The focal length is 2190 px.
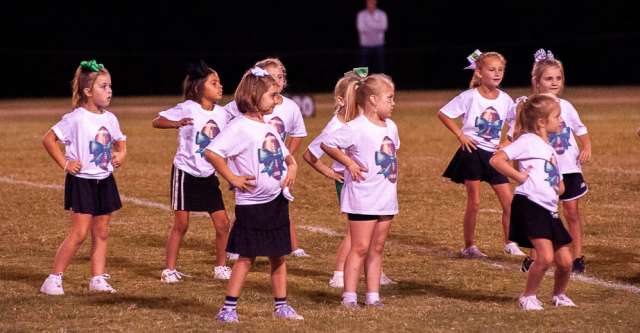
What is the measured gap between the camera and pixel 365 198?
39.6 ft

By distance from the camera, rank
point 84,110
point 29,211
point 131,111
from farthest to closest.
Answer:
point 131,111, point 29,211, point 84,110

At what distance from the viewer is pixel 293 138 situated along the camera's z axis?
15149 mm

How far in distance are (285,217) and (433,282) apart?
108 inches

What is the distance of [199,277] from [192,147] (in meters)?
1.00

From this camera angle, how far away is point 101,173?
13254 mm

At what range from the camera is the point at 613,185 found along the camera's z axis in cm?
2247

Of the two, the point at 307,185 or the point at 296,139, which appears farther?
the point at 307,185

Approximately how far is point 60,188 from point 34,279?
866cm

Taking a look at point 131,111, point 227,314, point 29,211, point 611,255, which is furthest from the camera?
point 131,111

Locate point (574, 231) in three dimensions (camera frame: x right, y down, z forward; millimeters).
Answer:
(1696, 433, 14602)

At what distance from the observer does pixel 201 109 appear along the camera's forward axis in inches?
549

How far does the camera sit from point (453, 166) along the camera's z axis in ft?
53.0

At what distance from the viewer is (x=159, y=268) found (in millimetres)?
15136

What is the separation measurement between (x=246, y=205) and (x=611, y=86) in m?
39.4

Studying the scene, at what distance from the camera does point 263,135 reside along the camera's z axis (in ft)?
37.3

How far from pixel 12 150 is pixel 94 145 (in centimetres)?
1636

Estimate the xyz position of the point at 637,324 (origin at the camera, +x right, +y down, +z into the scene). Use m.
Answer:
(1.60, 0.79, 11.02)

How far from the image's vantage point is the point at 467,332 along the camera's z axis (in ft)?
35.3

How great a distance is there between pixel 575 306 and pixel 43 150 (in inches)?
703

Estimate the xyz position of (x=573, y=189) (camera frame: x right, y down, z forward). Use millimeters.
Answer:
(1669, 151, 14424)

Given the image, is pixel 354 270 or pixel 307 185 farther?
pixel 307 185
